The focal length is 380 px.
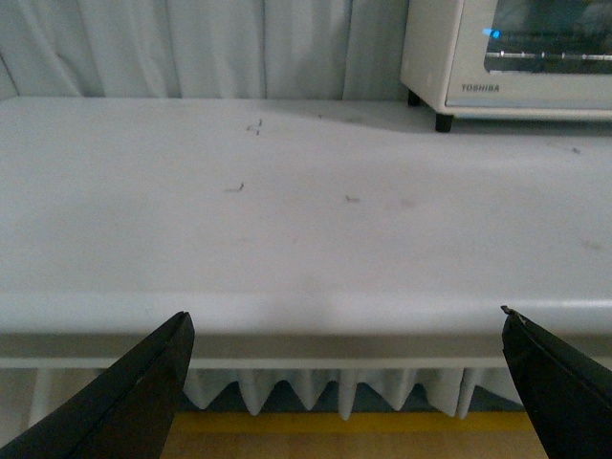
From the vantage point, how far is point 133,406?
74 millimetres

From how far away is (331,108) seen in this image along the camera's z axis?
1.896 ft

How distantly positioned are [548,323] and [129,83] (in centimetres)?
61.0

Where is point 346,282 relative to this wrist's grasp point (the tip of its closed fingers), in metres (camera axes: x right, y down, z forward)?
(0.016, 0.008, 0.133)

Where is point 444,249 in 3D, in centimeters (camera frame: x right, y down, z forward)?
(9.7, 1.0, 26.7)

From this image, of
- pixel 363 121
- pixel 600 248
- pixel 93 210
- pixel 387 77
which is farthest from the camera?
pixel 387 77

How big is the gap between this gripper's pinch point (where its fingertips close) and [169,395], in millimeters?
46

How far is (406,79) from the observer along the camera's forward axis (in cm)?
54.7

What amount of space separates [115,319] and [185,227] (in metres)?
0.092

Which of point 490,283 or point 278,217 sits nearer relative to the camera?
point 490,283

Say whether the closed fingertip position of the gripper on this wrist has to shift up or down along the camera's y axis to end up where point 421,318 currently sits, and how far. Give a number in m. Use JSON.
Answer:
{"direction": "down", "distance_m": 0.026}

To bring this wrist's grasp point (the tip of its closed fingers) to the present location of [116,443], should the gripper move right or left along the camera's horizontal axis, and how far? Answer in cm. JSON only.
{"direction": "left", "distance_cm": 4.3}

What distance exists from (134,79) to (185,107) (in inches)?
3.64

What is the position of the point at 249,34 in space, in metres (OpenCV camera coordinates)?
(-0.081, -0.288, 0.546)

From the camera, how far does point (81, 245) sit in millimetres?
264

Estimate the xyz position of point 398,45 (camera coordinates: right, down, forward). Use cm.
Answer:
(13.5, -27.7, 55.4)

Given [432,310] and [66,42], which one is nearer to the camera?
[432,310]

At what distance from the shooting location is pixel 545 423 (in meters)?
0.085

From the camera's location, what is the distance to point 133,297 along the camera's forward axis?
0.220m

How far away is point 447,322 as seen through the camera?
21.9cm

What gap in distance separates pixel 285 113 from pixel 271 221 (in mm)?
303

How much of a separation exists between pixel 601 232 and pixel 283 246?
0.798 feet

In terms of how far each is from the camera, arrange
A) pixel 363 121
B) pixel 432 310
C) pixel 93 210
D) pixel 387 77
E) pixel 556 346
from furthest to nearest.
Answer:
1. pixel 387 77
2. pixel 363 121
3. pixel 93 210
4. pixel 432 310
5. pixel 556 346

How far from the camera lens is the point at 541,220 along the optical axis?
30.3 cm

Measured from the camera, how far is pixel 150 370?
0.079 meters

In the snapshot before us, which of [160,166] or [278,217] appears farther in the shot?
[160,166]

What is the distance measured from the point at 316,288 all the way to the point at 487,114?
1.136 feet
